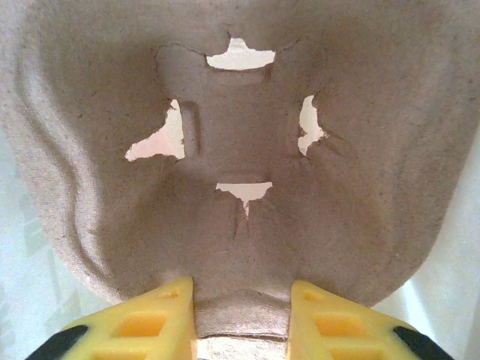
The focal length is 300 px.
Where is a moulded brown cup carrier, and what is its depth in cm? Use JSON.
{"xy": [240, 142], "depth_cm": 11.1}
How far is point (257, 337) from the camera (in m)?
0.088
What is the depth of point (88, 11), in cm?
6.8
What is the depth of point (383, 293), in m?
0.089
